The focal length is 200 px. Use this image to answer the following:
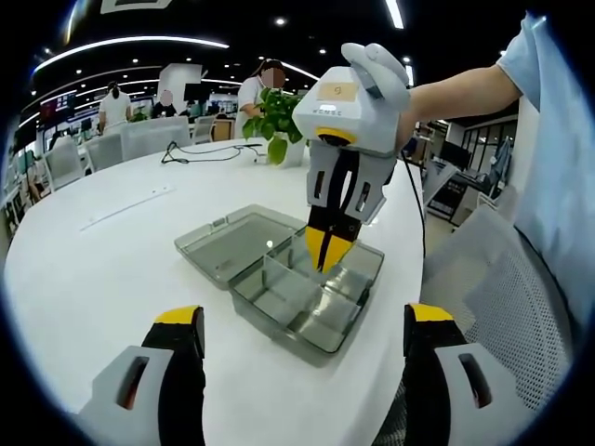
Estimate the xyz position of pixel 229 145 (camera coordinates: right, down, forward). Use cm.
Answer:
(-41.4, -43.2, 99.9)

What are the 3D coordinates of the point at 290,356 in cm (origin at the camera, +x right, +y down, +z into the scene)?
(-1.1, 12.9, 15.6)

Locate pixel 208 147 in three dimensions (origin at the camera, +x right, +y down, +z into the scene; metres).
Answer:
(-0.508, -0.405, 0.927)

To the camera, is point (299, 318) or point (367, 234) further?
point (367, 234)

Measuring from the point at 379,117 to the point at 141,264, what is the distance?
326 mm

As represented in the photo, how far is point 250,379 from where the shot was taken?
127mm

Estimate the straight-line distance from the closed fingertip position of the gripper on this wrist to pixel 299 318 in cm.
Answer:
9.4

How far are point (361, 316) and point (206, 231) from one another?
23.7cm

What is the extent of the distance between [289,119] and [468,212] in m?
2.975

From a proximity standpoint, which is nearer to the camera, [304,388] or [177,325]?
[177,325]

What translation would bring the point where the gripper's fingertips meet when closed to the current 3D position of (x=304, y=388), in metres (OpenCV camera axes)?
(-0.002, 0.090, 0.011)

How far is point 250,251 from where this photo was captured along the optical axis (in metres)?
0.243

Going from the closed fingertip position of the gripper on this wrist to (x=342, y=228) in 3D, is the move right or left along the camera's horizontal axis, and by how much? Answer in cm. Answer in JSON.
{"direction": "right", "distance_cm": 3.3}

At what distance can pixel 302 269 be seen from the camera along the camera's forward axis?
26.4cm

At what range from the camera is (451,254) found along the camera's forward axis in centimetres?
26.2

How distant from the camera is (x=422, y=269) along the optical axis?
0.966 ft

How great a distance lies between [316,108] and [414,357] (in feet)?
0.476

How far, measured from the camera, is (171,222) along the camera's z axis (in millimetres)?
309

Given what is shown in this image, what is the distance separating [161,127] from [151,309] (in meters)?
1.124

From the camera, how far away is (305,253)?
287mm

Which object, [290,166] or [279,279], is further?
[290,166]

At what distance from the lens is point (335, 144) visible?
0.132m

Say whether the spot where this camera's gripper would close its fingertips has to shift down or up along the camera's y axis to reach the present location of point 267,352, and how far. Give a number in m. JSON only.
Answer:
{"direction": "down", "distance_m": 0.067}

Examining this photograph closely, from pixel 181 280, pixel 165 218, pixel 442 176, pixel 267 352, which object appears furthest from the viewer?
pixel 442 176

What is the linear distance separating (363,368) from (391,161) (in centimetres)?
19.7

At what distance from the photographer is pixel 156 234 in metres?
0.271

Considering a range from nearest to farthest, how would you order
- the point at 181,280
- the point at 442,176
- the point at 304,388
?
the point at 304,388 < the point at 181,280 < the point at 442,176
